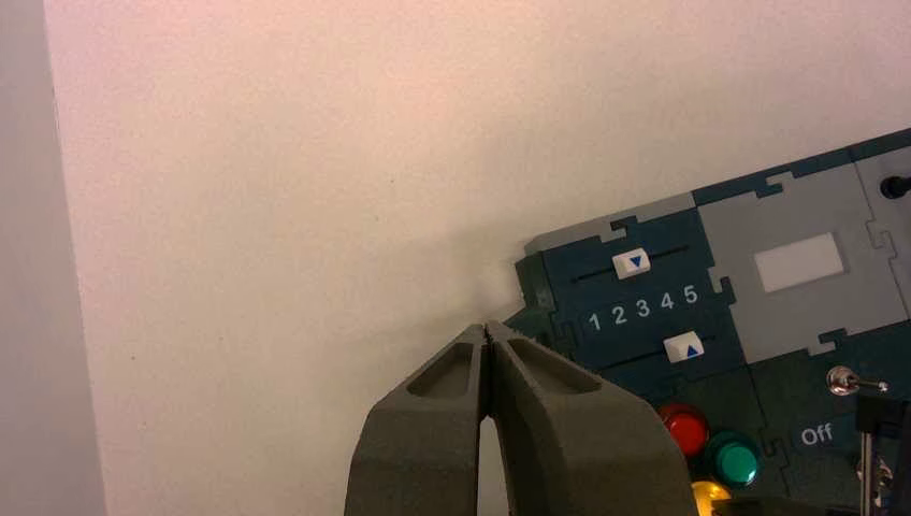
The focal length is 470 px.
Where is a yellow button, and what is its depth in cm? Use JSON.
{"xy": [710, 491], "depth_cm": 26.7}
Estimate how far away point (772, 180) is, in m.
0.280
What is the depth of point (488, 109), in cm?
37.8
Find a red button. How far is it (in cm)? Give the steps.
Pixel: (684, 421)
Edge pixels: (673, 404), (702, 449)
Span in the image = √((702 - 673)² + (449 - 404)²) = 54 px
Real span ≈ 2.9 cm
Distance from the camera = focal length × real span / span in the image = 470 × 2.9 / 54 = 25.2 cm
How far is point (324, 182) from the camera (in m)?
0.382
